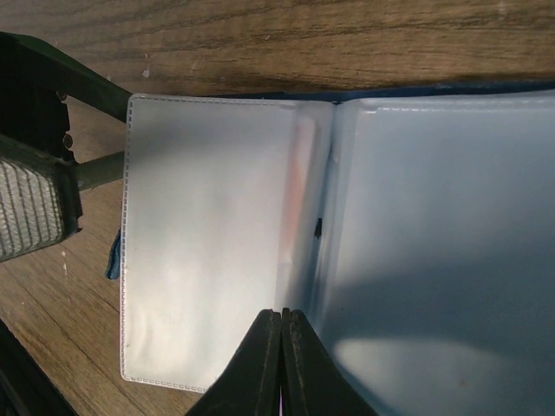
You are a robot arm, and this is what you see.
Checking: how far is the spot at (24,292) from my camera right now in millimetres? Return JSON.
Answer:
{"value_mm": 247}
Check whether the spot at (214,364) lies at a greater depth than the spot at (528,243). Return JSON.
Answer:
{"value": true}
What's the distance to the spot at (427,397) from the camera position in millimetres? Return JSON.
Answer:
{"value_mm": 78}
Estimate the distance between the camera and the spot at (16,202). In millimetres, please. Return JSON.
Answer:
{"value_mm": 64}
